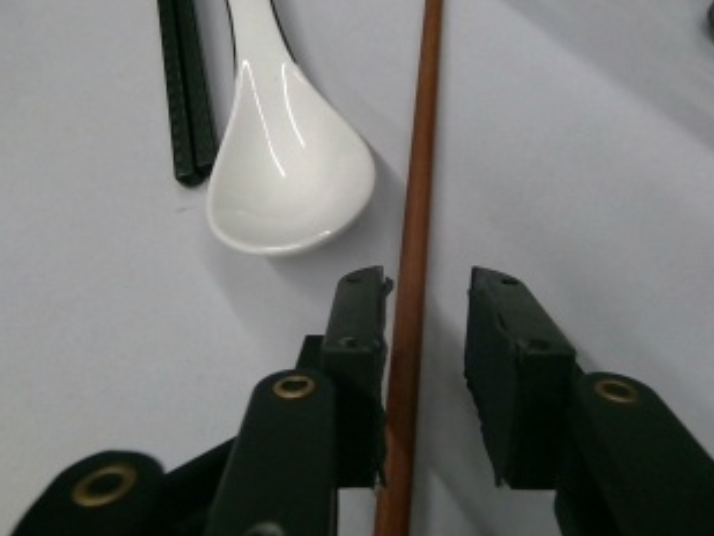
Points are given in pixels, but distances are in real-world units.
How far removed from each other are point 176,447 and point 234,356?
2.4 centimetres

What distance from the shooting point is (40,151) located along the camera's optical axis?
0.16m

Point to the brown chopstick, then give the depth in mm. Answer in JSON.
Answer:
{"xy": [419, 202], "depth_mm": 133}

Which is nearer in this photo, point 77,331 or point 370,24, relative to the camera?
point 77,331

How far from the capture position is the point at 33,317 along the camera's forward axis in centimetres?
13.5

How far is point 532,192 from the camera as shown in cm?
13.1

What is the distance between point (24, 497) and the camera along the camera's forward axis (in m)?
0.12

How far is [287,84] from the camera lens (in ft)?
0.47

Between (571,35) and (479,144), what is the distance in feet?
0.16

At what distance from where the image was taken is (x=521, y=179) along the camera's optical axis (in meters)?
0.13

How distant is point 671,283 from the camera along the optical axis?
4.60 inches

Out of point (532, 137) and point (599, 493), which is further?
point (532, 137)

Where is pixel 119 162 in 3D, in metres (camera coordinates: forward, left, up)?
(0.153, 0.072, 0.032)

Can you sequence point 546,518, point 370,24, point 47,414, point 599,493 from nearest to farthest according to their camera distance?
point 599,493, point 546,518, point 47,414, point 370,24

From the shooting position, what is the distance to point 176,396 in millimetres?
122

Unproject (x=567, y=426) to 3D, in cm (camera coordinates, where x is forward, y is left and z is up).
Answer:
(7.0, -3.0, -2.3)

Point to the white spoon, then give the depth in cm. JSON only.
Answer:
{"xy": [285, 167], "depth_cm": 13.2}

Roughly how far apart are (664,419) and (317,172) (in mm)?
94

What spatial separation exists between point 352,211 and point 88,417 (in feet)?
0.27
